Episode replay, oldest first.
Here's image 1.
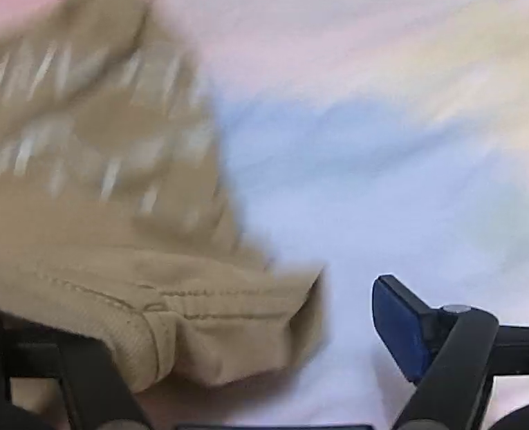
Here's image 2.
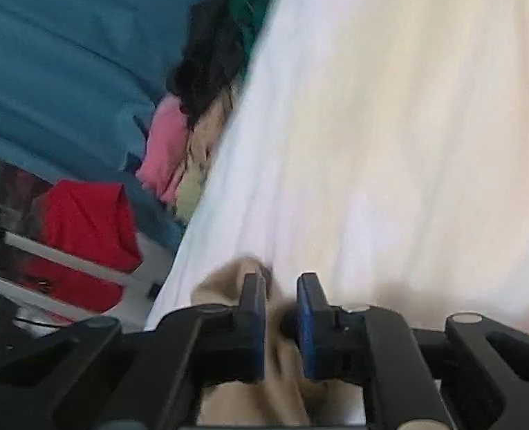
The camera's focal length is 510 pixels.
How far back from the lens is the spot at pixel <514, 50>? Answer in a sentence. The spot at pixel <514, 50> lies at roughly 15.9 centimetres from the camera.
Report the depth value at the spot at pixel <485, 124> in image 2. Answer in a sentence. In camera coordinates, the spot at pixel <485, 124> in image 2 has a depth of 16.4 centimetres.
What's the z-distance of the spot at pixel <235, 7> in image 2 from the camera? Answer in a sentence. The spot at pixel <235, 7> in image 2 sits 109.4 centimetres from the camera.
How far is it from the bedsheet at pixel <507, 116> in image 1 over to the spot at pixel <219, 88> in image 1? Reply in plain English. Straight-line distance, the bedsheet at pixel <507, 116> in image 1 to the spot at pixel <219, 88> in image 1: 21.5 centimetres.
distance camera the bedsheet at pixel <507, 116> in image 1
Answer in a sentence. The camera sees the bedsheet at pixel <507, 116> in image 1 at a depth of 32.6 centimetres.
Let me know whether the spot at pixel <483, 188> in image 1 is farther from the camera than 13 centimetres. yes
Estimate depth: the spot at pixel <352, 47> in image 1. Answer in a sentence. The distance between the lens and the spot at pixel <352, 47> in image 1 is 40.9 centimetres.
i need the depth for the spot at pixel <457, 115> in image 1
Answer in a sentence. Measured from the camera, the spot at pixel <457, 115> in image 1 is 33.1 centimetres away.
